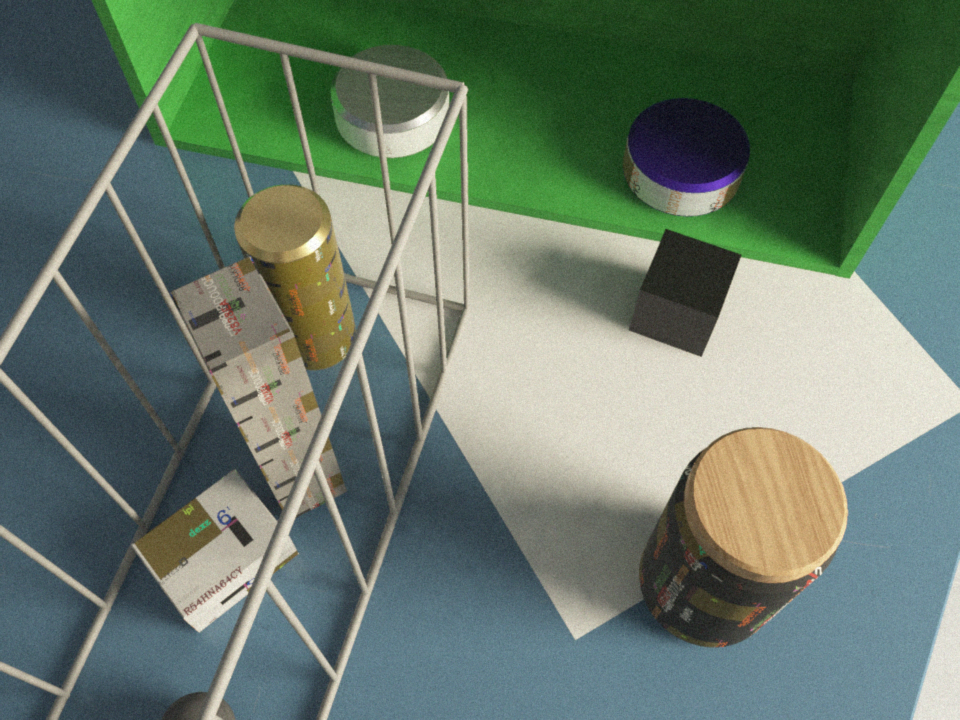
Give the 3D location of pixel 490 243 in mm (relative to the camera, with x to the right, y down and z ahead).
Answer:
(7, -83, 686)

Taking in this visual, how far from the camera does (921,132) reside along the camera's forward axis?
0.543 metres

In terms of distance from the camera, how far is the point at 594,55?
758 mm

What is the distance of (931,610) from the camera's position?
56.4 centimetres

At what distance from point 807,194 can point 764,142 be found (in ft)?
0.176

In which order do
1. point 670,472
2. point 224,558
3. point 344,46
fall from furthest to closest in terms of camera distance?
point 344,46, point 670,472, point 224,558

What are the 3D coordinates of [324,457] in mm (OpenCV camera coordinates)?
(-87, 55, 541)

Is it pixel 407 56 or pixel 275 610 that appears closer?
pixel 275 610

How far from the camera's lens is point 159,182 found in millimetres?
711

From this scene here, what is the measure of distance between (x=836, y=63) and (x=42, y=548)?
650 millimetres

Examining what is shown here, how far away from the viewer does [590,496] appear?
0.597 metres

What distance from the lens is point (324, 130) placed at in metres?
0.721

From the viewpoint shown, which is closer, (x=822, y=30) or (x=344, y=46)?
(x=822, y=30)

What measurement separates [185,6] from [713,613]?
555 mm

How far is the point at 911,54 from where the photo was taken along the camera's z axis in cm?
59.6

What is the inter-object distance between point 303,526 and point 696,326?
10.82 inches

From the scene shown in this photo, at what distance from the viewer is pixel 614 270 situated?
0.675 metres
